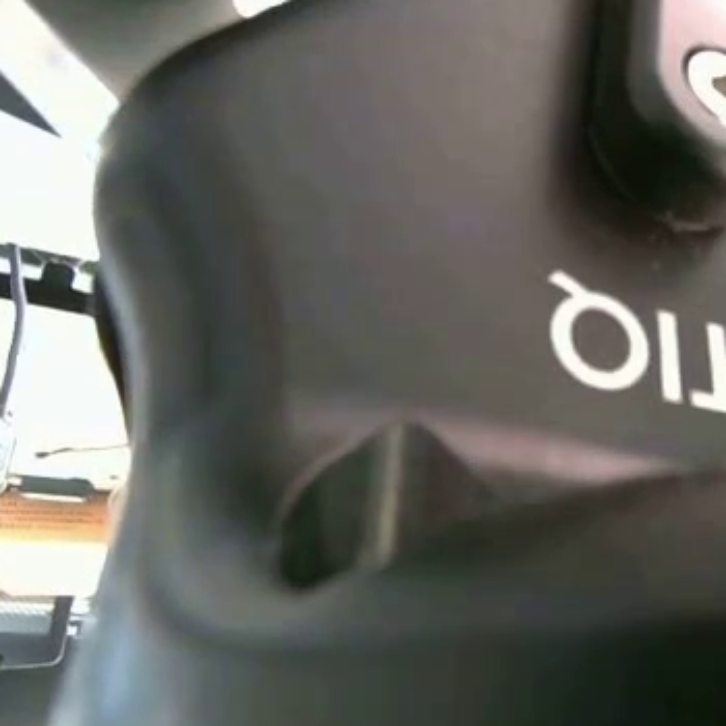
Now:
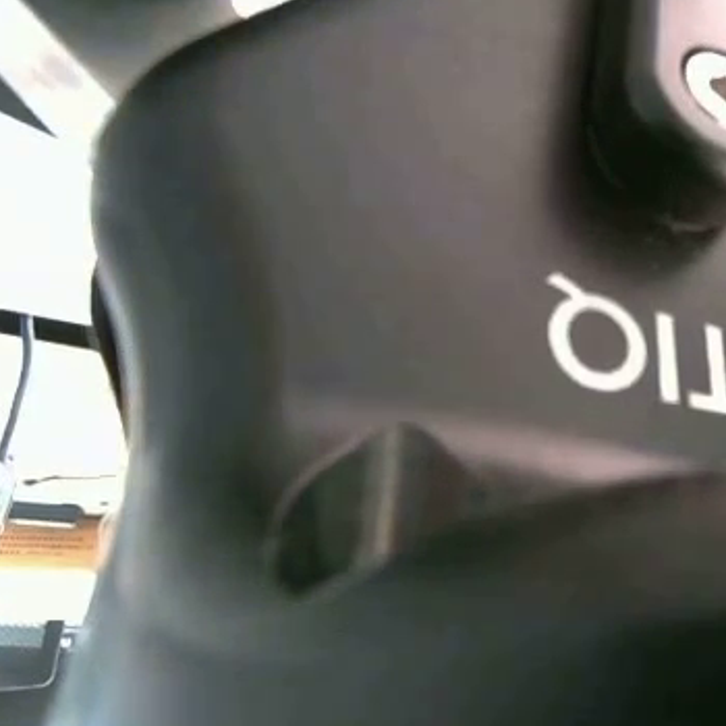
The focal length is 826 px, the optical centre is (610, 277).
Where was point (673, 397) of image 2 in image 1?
moved
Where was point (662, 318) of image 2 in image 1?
moved
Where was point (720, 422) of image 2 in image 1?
moved
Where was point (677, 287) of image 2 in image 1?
moved
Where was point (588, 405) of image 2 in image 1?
moved
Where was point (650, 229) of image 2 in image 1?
moved
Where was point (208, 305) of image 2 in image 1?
on the gripper
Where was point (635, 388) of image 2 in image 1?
moved
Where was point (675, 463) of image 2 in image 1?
moved
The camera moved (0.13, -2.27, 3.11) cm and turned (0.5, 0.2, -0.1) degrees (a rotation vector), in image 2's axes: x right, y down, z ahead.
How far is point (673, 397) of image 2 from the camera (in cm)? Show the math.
In image 1: it moved, so can't triangulate
Depth ≈ 7.2 cm
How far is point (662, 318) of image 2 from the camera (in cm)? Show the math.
In image 1: it moved, so can't triangulate
Depth ≈ 7.6 cm
